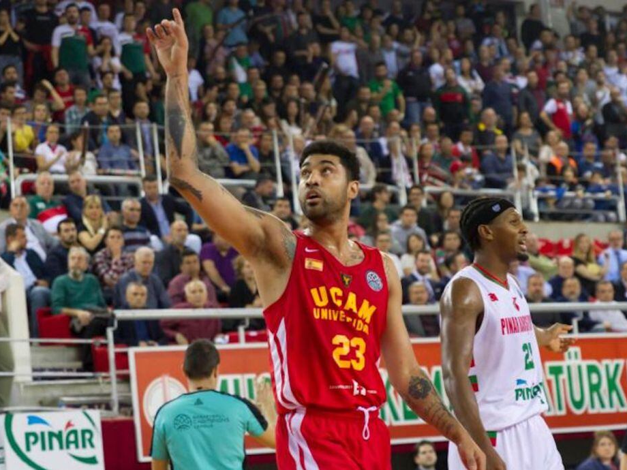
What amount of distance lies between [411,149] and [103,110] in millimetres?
4860

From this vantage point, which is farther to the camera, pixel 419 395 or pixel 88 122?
pixel 88 122

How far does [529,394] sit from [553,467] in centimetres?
40

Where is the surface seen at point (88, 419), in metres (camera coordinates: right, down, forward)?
(-1.85, 1.52, 11.56)

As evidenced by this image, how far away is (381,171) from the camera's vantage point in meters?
19.5

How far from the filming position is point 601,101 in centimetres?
2399

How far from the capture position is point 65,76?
58.1ft

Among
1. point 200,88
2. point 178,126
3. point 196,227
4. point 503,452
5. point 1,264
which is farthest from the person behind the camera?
point 200,88

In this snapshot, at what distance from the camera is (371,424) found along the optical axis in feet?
19.6

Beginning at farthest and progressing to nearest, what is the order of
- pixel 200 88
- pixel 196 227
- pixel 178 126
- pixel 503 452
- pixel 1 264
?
1. pixel 200 88
2. pixel 196 227
3. pixel 1 264
4. pixel 503 452
5. pixel 178 126

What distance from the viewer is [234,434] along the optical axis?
828cm

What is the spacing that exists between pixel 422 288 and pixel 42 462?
16.2 ft

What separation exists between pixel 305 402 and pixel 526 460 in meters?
1.98

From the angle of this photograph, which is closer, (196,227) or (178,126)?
(178,126)

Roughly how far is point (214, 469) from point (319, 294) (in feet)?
8.73

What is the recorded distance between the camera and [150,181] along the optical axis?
15589 mm

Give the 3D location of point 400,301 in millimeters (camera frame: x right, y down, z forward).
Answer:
(386, 295, 6232)

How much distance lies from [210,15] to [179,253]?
25.5 ft

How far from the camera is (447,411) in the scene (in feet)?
20.4

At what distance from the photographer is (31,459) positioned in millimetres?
11185

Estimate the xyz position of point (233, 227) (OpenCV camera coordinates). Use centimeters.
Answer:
(-32, -3, 559)

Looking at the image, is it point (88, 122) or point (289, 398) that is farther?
point (88, 122)

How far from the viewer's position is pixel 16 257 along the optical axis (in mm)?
13673
